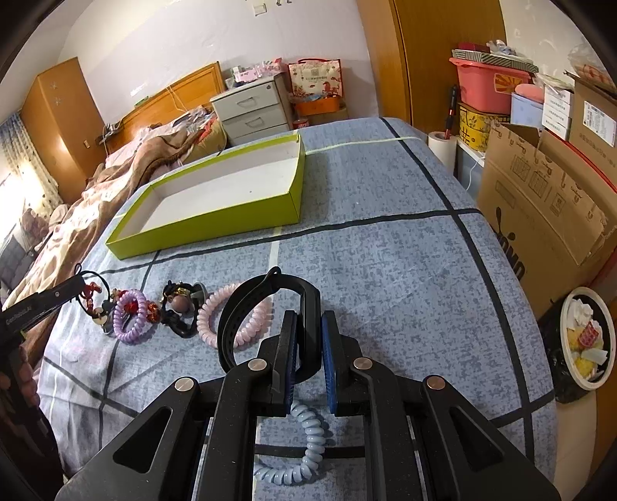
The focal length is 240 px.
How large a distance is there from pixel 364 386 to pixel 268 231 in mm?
169

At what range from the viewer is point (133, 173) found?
2.289 feet

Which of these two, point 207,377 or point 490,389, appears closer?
point 490,389

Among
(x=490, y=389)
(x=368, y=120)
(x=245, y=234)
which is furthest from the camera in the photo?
(x=368, y=120)

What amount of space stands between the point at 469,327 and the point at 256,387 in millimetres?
121

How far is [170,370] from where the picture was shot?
0.14 metres

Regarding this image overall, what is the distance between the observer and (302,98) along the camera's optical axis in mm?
1309

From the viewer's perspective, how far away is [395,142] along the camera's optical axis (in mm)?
278

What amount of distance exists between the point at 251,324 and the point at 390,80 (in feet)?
4.16

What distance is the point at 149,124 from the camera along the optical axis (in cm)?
146.1

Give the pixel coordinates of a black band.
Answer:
(247, 297)

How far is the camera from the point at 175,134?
1143mm

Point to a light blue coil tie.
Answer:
(309,436)

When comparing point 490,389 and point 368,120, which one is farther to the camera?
point 368,120

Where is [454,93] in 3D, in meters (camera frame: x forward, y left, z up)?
(0.649, -0.608, 0.682)

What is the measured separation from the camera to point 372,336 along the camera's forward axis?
12.8 cm

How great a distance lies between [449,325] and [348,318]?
62 mm

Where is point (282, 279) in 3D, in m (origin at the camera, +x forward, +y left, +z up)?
(0.132, 0.014, -0.011)

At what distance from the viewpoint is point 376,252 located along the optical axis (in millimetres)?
167
